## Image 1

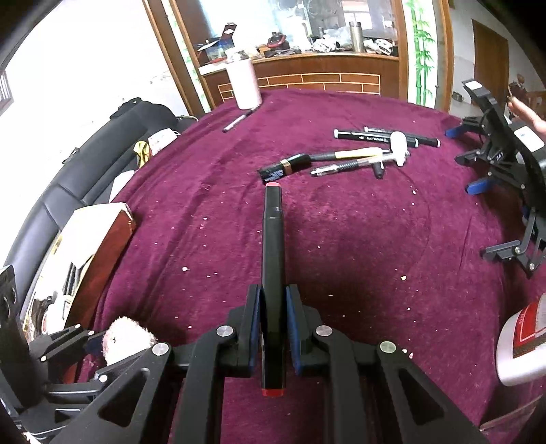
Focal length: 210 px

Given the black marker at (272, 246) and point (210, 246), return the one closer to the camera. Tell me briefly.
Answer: Pretty sure it's the black marker at (272, 246).
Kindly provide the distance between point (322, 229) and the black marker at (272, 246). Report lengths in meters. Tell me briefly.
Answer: Estimated: 0.096 m.
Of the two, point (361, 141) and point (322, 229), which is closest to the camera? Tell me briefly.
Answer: Point (322, 229) is nearer.
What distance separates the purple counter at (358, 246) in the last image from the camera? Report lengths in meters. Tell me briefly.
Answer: Close to 0.190 m.
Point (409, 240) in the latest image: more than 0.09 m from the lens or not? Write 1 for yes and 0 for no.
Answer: 1
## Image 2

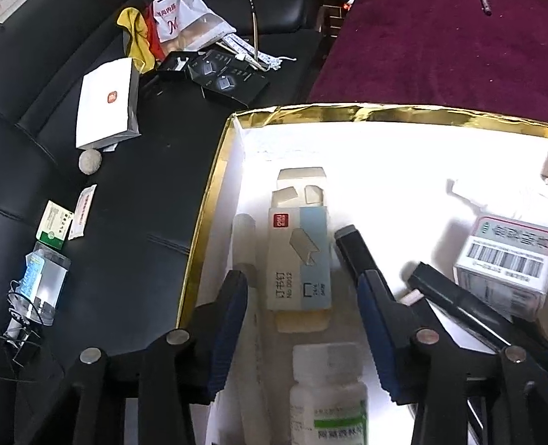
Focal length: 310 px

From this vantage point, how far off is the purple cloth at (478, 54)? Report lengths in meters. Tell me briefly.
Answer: The camera is 0.224 m from the purple cloth at (478, 54).
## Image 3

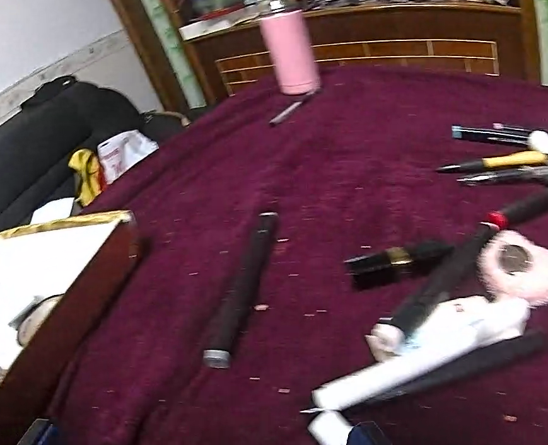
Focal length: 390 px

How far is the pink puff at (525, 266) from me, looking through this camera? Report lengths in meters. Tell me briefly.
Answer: I'd estimate 0.201 m.
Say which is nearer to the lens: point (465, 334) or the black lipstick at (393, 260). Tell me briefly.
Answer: Point (465, 334), by the look of it.
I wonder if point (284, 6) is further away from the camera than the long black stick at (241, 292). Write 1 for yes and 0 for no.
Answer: 1
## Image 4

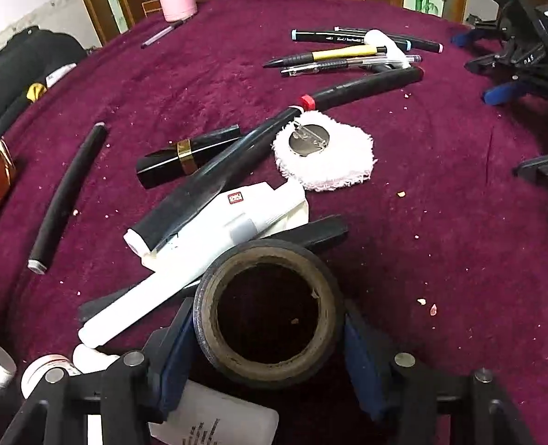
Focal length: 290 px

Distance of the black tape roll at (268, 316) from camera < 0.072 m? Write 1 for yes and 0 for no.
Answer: 0
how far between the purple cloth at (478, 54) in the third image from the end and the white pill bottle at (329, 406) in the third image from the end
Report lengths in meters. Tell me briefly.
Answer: Roughly 0.330 m.
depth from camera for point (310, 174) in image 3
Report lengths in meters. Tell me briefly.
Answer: Depth: 0.394 m.
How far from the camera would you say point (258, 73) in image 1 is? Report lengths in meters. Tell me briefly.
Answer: The camera is 0.910 m from point (258, 73) in image 1.
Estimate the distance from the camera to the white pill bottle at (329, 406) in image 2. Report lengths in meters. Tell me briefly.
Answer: I'd estimate 0.102 m.
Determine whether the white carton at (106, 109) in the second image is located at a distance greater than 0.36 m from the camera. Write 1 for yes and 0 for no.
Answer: 1
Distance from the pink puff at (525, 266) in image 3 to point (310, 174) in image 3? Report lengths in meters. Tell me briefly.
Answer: Around 0.236 m, point to point.
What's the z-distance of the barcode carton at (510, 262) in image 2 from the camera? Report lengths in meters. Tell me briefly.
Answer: It's roughly 0.101 m from the lens.
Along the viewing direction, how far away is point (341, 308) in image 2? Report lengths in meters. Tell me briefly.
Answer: Estimated at 0.143 m.
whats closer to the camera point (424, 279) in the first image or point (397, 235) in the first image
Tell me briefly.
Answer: That would be point (424, 279) in the first image.
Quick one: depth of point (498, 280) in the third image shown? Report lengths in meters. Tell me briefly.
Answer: Estimated at 0.207 m.
